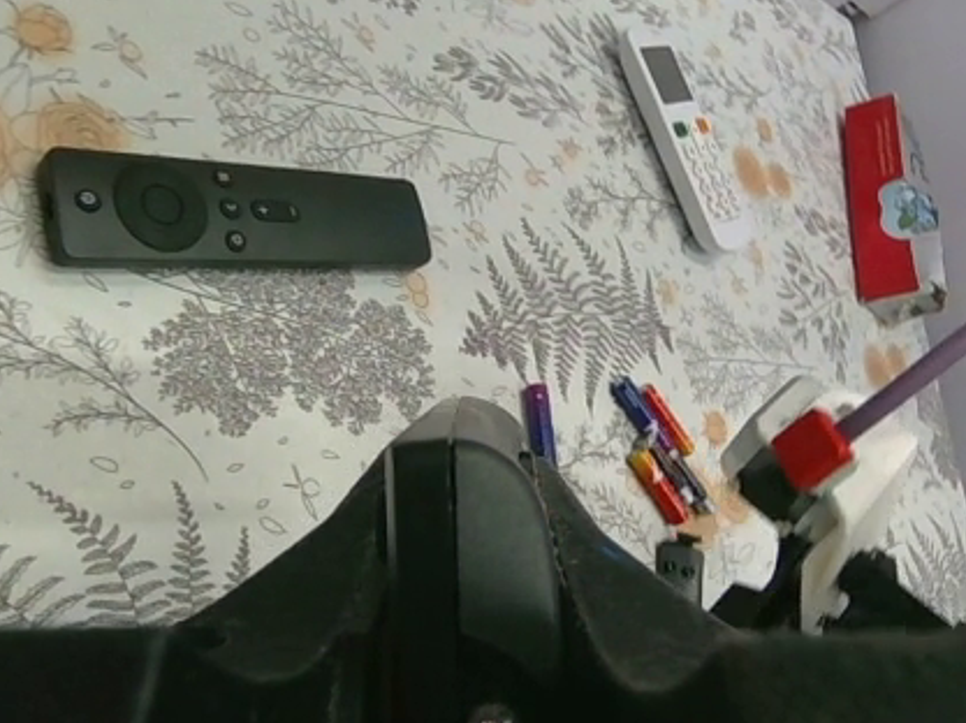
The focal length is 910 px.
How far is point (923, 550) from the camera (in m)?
0.638
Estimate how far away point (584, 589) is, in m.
0.089
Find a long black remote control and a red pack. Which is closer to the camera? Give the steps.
Long black remote control: at (119, 212), depth ≈ 28.8 cm
Red pack: at (893, 207), depth ≈ 69.5 cm
Depths: 28.8 < 69.5
Answer: long black remote control
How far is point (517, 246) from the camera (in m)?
0.434
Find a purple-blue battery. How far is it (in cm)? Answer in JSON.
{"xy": [536, 397], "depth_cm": 40.3}
